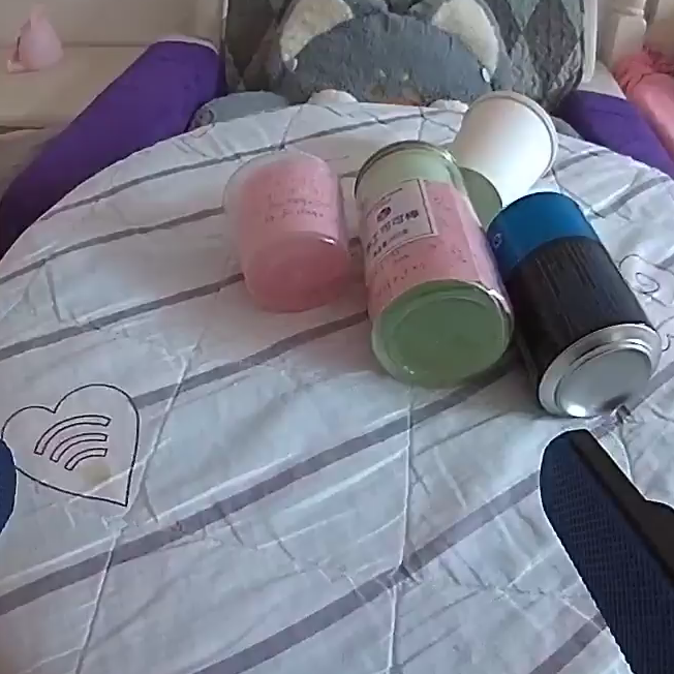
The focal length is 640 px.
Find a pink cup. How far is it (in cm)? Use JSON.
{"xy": [284, 204], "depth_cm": 33.0}
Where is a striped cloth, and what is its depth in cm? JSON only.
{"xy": [278, 629], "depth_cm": 19.9}
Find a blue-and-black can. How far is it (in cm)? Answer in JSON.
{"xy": [588, 344], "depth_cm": 25.2}
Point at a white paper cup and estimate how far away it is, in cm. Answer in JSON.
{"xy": [508, 139], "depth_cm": 40.2}
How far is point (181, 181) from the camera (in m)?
0.448
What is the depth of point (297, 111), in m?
0.548
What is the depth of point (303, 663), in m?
0.189
